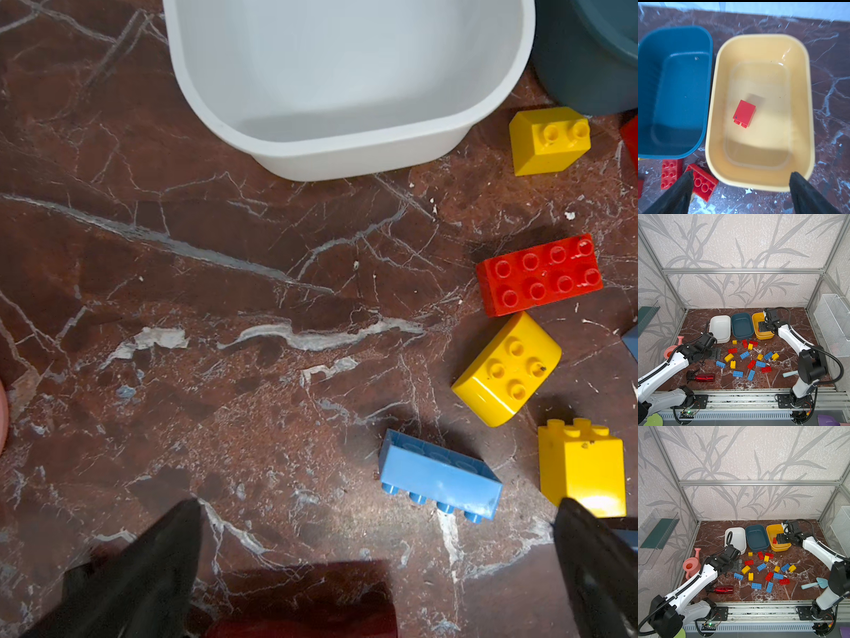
closer one? the surface at [528, 311] / the brown marble tabletop at [146, 277]
Options: the surface at [528, 311] | the brown marble tabletop at [146, 277]
the surface at [528, 311]

Estimate the real-world distance between the yellow brick at [582, 467] and the brown marble tabletop at [146, 277].
Options: 170 cm | 27 cm | 50 cm | 92 cm
27 cm

Guess how far the yellow brick at [582, 467] is from the lens.
Options: 17 cm | 33 cm
17 cm

Is the surface at [428, 20] less than 32 cm from the camera?
Options: Yes | No
Yes

Order the surface at [404, 151] and the surface at [281, 551] by distance to the camera: which is closest?
Options: the surface at [281, 551] | the surface at [404, 151]
the surface at [404, 151]

Estimate depth: the surface at [494, 345].
Options: 9 cm | 4 cm | 42 cm | 19 cm
19 cm

What's the distance from my viewpoint to the surface at [260, 444]?
Options: 23 cm | 40 cm
23 cm

